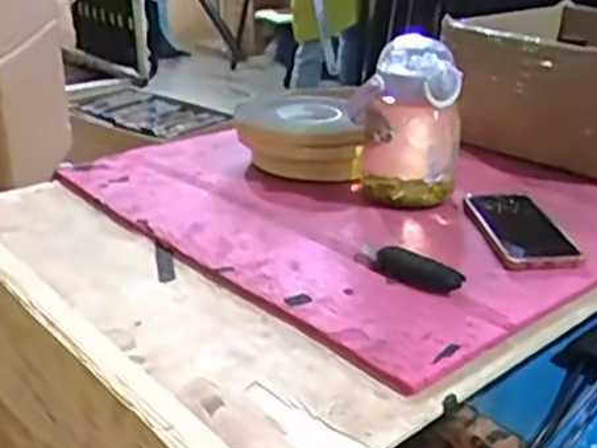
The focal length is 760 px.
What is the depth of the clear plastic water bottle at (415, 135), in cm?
84.2
